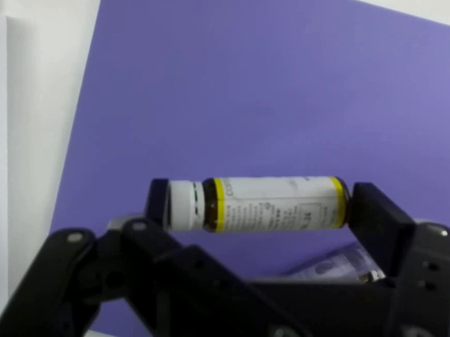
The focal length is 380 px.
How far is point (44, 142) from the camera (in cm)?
25.5
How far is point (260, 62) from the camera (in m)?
0.24
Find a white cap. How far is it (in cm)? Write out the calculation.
Position in the image: (187, 192)
Endpoints: (186, 230), (188, 180)
Size in pixels = √((188 - 186)² + (230 - 180)²) = 50 px
True size ≈ 2.1 cm
Distance = focal length · true size / size in pixels = 380 · 2.1 / 50 = 16.0 cm
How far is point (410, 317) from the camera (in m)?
0.07
